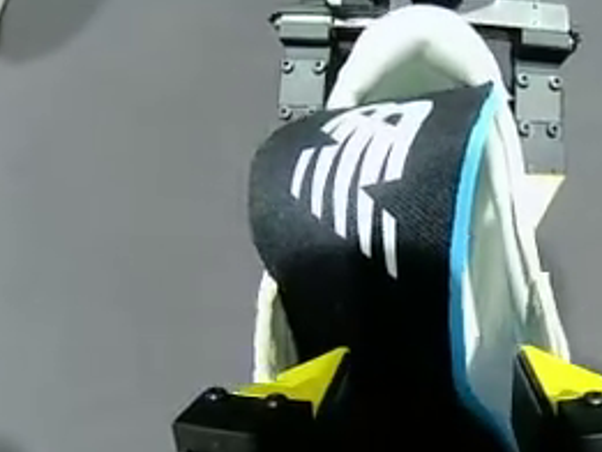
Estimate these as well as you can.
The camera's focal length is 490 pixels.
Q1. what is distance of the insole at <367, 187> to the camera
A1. Roughly 4.3 inches

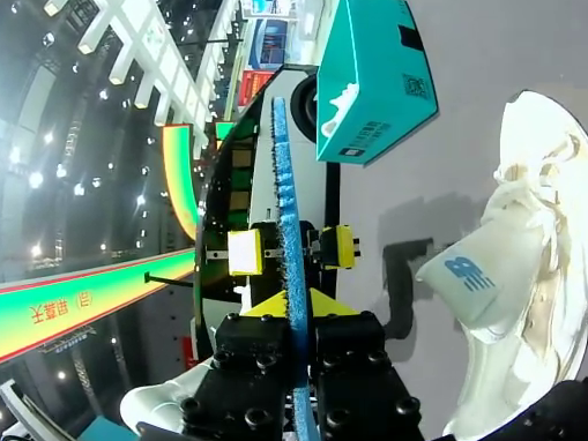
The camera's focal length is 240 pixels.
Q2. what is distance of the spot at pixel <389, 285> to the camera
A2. Roughly 19.0 inches

